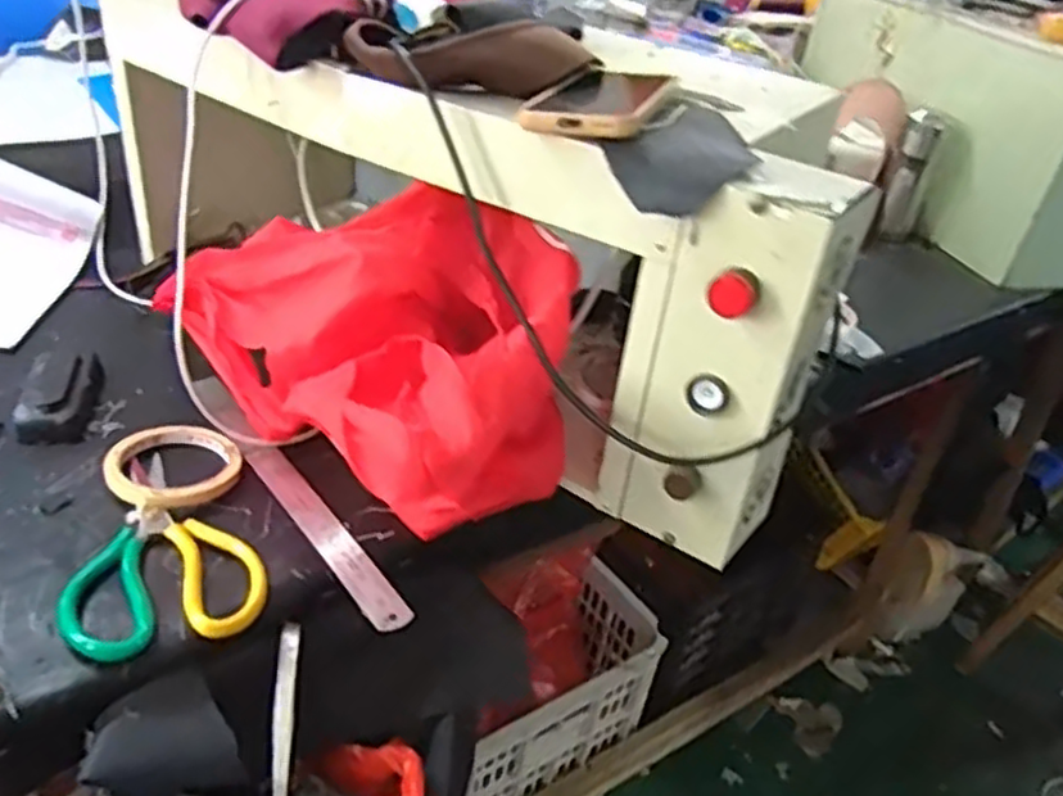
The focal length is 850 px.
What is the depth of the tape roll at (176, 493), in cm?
64.2
